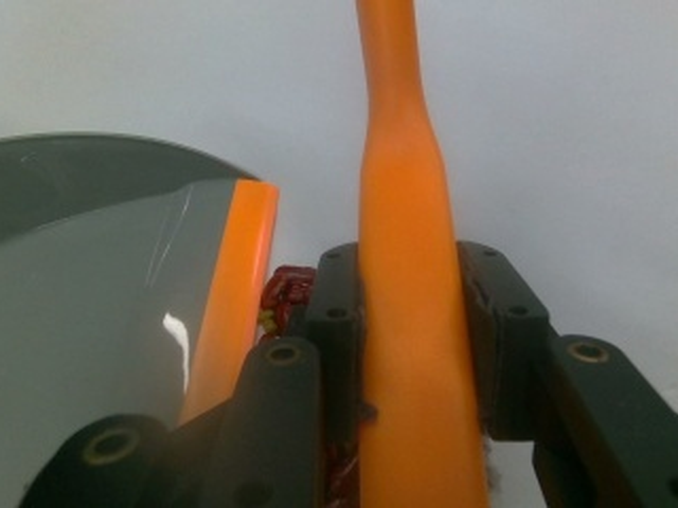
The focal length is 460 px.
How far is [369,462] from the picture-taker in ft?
0.248

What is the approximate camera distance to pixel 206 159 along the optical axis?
7.91 inches

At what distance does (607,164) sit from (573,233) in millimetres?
44

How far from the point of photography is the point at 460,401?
7.8 cm

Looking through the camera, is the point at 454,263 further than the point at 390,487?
Yes

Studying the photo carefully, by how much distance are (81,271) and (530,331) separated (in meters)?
0.165

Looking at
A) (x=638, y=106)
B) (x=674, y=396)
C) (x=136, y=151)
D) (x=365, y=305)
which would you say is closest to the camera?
(x=365, y=305)

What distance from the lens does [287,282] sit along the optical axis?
0.170m

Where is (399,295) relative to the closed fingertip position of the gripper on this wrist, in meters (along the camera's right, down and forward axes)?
(-0.004, 0.002, -0.021)

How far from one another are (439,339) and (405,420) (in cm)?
1.6

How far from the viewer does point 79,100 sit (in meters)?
0.231

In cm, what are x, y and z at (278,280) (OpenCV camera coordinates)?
(-2.2, 1.0, 17.1)

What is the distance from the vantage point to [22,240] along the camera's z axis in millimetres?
186

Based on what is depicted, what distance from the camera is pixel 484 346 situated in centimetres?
7.9

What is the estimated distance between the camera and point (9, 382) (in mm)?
157

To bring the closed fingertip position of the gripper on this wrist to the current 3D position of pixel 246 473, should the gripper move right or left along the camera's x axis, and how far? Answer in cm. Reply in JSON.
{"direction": "left", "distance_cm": 2.5}

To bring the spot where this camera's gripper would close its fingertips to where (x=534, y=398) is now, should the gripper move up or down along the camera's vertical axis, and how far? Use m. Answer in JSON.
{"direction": "down", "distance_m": 0.017}

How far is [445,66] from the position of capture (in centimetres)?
23.1

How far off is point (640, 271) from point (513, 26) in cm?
15.6

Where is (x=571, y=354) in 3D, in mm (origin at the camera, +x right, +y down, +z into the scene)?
(35, 15, 66)

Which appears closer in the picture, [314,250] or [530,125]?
[314,250]

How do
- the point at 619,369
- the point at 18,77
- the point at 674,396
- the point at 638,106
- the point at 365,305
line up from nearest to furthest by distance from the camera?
the point at 619,369
the point at 365,305
the point at 674,396
the point at 638,106
the point at 18,77

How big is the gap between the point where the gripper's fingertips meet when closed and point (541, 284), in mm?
79

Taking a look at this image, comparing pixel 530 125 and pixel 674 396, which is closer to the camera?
pixel 674 396

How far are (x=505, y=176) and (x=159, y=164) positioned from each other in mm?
144

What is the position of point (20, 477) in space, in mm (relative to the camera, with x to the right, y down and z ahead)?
(-95, 67, 143)

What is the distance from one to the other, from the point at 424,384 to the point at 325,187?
0.415ft
